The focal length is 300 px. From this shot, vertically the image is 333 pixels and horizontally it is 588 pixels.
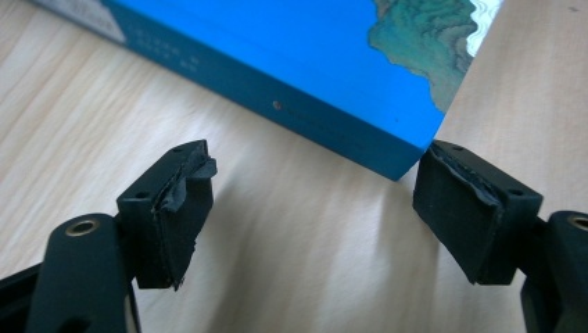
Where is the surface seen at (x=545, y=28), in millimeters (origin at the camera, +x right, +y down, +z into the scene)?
(115, -62, 135)

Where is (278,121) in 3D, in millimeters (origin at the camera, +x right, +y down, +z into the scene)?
(-5, -17, 115)

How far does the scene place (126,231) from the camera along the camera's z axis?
6.3 centimetres

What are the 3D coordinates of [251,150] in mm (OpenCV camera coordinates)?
(-15, -6, 113)

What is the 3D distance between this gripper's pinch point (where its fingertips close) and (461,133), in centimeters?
5.7

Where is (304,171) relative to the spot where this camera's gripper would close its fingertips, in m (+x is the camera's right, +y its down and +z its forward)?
(-0.006, -0.005, -0.003)

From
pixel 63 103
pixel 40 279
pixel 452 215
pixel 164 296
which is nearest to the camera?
pixel 40 279

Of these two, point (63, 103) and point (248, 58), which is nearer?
point (248, 58)

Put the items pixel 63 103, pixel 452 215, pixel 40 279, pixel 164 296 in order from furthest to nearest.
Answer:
pixel 63 103 → pixel 164 296 → pixel 452 215 → pixel 40 279

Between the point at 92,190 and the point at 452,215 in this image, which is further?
the point at 92,190

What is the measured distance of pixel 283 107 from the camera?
10.4 centimetres

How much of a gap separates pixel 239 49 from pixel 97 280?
2.92 inches

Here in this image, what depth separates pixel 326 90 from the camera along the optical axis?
0.293 ft

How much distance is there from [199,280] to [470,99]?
0.12 m

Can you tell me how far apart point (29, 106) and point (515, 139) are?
192 millimetres

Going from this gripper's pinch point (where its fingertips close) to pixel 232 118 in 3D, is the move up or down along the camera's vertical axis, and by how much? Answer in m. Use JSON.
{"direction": "up", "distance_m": 0.025}

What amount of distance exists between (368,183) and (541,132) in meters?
0.07

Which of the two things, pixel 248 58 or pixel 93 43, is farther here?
pixel 93 43

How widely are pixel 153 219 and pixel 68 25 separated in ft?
0.43

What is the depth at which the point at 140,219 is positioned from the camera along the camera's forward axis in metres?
0.06

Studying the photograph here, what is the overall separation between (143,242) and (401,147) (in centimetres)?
6.8

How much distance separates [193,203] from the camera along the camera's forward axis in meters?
0.08

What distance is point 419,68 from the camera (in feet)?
0.30

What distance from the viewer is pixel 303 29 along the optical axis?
0.10 meters

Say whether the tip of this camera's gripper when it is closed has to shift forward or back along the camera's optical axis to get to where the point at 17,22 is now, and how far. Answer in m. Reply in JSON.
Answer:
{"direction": "forward", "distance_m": 0.027}

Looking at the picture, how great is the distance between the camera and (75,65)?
0.424 feet

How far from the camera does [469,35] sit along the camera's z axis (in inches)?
3.73
